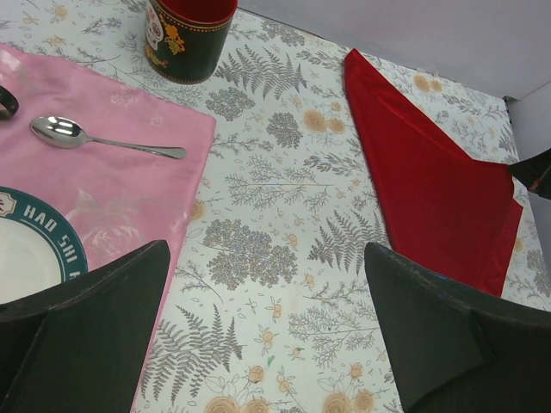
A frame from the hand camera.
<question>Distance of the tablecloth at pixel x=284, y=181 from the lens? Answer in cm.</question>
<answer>That's 48.7 cm.</answer>
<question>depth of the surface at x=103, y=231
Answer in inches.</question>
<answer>Its depth is about 14.8 in.</answer>
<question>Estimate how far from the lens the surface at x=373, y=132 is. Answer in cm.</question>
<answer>Approximately 57.7 cm.</answer>
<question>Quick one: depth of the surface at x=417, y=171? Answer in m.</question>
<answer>Roughly 0.591 m from the viewpoint.</answer>
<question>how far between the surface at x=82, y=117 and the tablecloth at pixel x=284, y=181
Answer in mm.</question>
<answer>Estimated: 269 mm.</answer>
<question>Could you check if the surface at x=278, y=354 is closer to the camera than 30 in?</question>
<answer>yep</answer>
